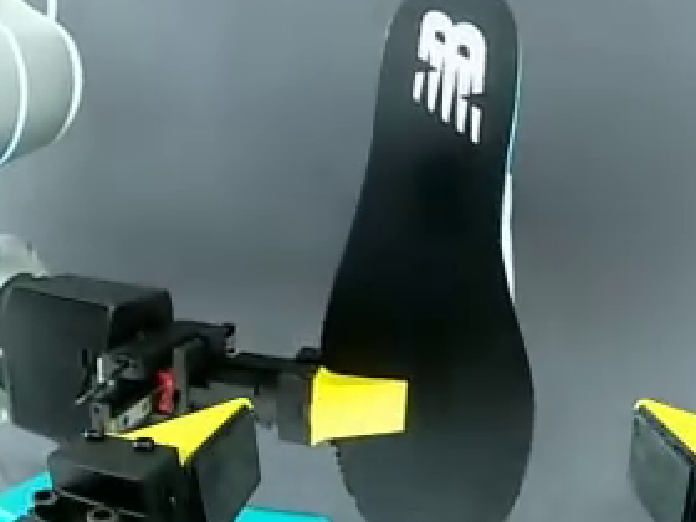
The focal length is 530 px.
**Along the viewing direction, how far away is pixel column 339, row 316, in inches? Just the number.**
8.3

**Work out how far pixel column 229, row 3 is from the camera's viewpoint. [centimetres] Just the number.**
53.8

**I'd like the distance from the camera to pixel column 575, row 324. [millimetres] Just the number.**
464

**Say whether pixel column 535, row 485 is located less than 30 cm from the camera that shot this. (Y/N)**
N

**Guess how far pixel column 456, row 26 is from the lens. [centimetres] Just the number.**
20.7

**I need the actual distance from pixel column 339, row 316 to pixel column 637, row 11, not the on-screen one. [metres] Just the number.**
0.461

